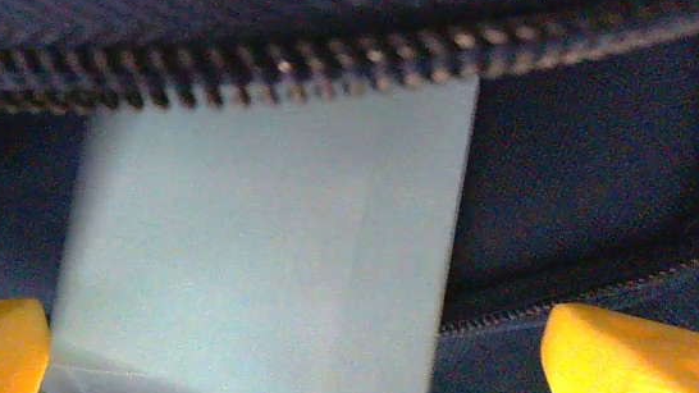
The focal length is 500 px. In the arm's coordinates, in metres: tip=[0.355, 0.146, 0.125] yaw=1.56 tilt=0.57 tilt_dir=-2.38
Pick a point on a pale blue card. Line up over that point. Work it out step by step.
Pale blue card: at (265, 263)
Spot straight below the gripper: (308, 313)
Error right in the image ~ -0.008 m
Error up in the image ~ 0.010 m
Image right, in the arm's axes = (cos(yaw), sin(yaw)) = (cos(1.56), sin(1.56)) = (0.011, 1.000)
Image up, in the arm's axes = (-sin(yaw), cos(yaw)) = (-1.000, 0.011)
Move = error right * image right + error up * image up = -0.008 * (0.011, 1.000) + 0.010 * (-1.000, 0.011) = (-0.010, -0.008) m
Target = tip + move = (0.355, 0.146) + (-0.010, -0.008) = (0.345, 0.138) m
Length of the move = sqrt((-0.010)**2 + (-0.008)**2) = 0.013 m
Lined up already (within 0.02 m)? 0.013 < 0.02, so yes
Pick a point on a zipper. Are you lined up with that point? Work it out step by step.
Zipper: at (265, 67)
Spot straight below the gripper: (308, 313)
Error right in the image ~ 0.006 m (measured parallel to the ground, though from here the point appears left of the landing spot)
Error up in the image ~ 0.046 m
Image right, in the arm's axes = (cos(yaw), sin(yaw)) = (cos(1.56), sin(1.56)) = (0.011, 1.000)
Image up, in the arm's axes = (-sin(yaw), cos(yaw)) = (-1.000, 0.011)
Move = error right * image right + error up * image up = 0.006 * (0.011, 1.000) + 0.046 * (-1.000, 0.011) = (-0.046, 0.007) m
Target = tip + move = (0.355, 0.146) + (-0.046, 0.007) = (0.309, 0.153) m
Length of the move = sqrt((-0.046)**2 + 0.007**2) = 0.047 m
Lined up (within 0.02 m)? 0.047 >= 0.02, so no
